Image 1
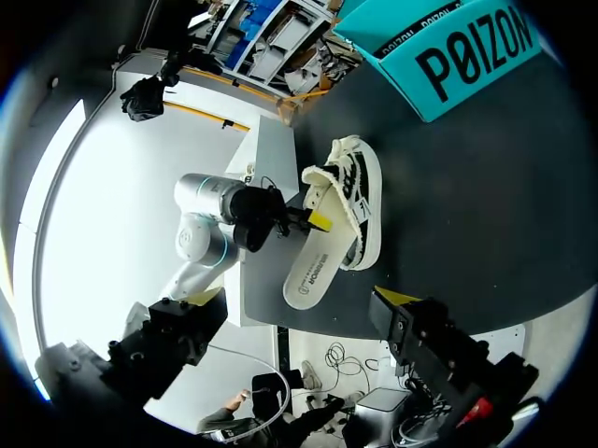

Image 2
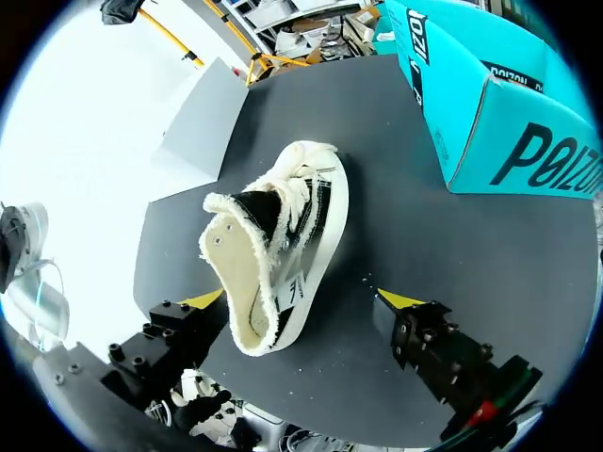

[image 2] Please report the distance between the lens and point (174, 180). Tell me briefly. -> Around 35.8 centimetres.
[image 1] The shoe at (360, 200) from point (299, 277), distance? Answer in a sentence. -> My estimate is 15.4 centimetres.
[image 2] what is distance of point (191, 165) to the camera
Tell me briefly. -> Maybe 30.5 centimetres.
